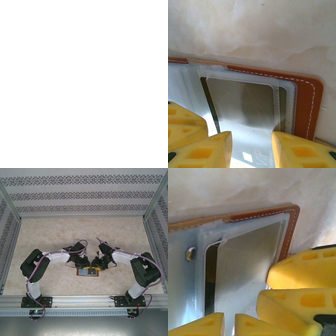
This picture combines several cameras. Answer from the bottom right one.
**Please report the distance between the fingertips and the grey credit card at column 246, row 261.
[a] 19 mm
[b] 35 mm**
[b] 35 mm

